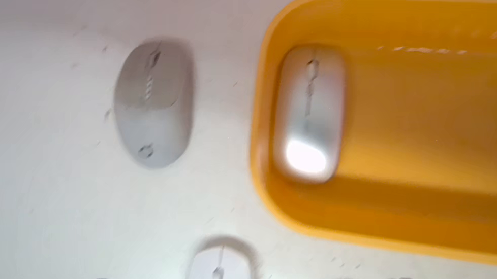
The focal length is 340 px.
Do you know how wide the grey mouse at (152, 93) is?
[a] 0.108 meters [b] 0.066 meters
b

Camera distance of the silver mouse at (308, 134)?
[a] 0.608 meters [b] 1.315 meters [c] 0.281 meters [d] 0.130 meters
c

